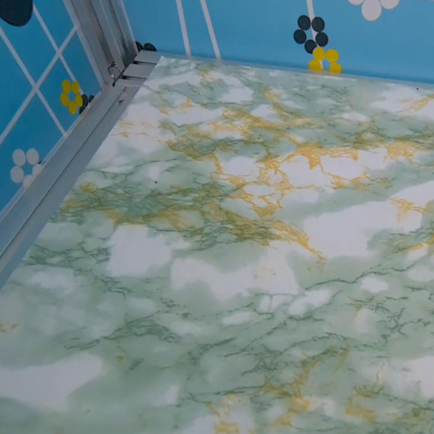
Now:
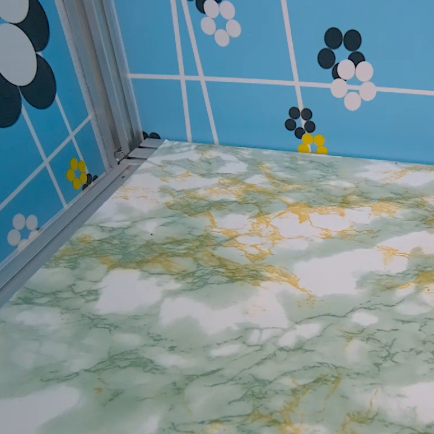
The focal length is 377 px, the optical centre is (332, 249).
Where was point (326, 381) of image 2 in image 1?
[335, 353]
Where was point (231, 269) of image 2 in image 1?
[239, 225]
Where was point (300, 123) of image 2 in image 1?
[311, 35]
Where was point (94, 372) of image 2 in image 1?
[113, 340]
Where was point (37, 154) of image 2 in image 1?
[25, 80]
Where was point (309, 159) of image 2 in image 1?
[320, 83]
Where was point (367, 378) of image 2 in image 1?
[374, 350]
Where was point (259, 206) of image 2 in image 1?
[266, 146]
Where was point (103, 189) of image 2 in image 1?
[102, 116]
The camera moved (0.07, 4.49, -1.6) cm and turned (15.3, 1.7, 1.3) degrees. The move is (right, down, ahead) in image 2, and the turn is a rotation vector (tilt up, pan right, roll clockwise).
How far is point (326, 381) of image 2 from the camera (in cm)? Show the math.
Same point in image 1: (335, 353)
Lens distortion: small, but non-square pixels can throw off triangulation
Depth ≈ 22.3 cm
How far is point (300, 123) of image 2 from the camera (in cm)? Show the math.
Same point in image 1: (311, 35)
Lens distortion: small, but non-square pixels can throw off triangulation
Depth ≈ 46.0 cm
